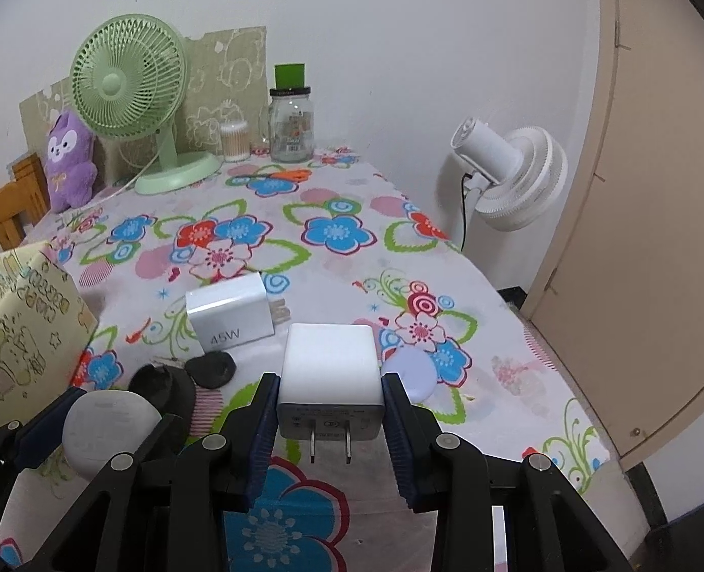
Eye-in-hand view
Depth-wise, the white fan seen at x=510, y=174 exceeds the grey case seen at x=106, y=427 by 0.527m.
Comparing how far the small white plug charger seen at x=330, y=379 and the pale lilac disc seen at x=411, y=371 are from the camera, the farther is the pale lilac disc.
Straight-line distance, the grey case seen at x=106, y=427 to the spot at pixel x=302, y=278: 0.210m.
